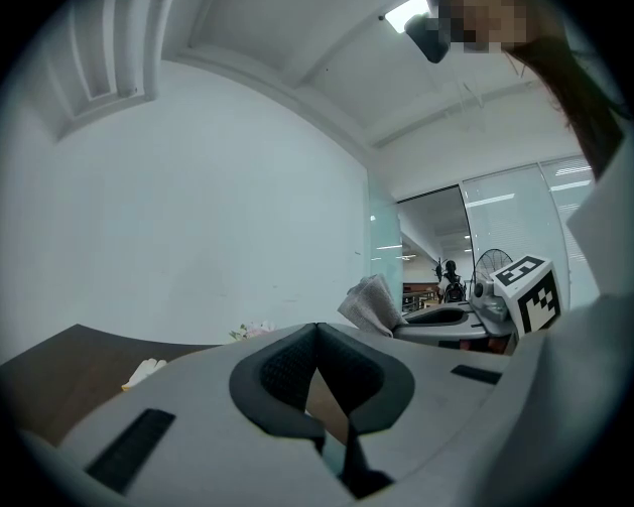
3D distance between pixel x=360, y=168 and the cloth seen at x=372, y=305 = 2.015m
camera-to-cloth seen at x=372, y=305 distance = 0.160m
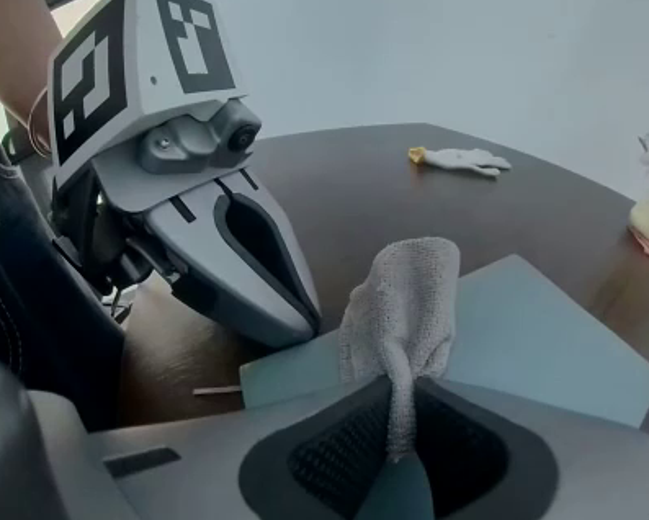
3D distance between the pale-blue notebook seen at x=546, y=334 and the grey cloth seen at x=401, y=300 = 0.104m
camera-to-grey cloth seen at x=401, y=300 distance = 0.119m
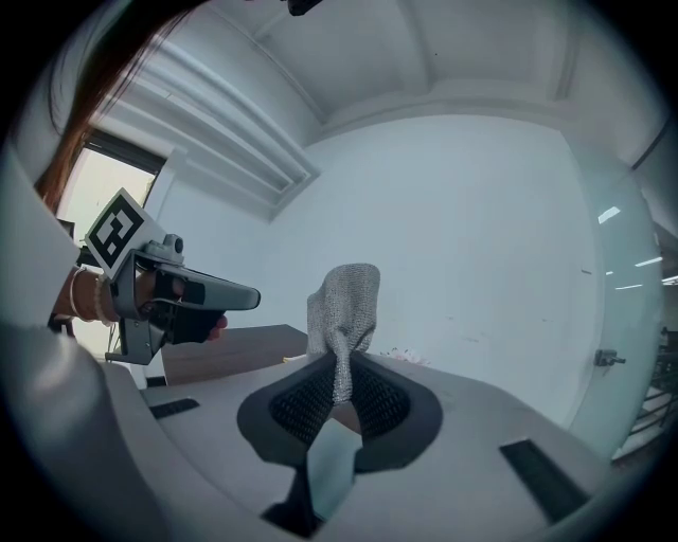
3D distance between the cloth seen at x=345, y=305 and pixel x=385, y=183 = 1.133m
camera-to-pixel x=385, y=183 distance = 1.009m
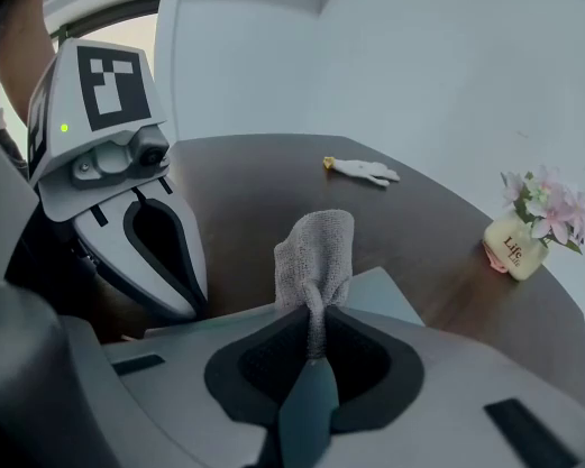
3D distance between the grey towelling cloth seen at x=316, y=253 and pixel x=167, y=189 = 0.136m
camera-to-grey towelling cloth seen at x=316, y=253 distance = 0.123m
